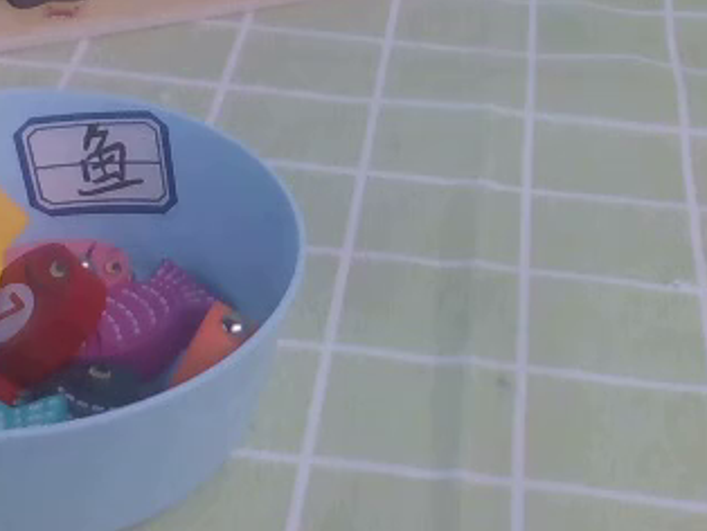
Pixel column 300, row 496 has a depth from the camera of 29.7 cm.
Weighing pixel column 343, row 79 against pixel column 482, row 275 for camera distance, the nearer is pixel column 482, row 275.
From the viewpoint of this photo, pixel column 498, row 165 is 41.0 cm away.
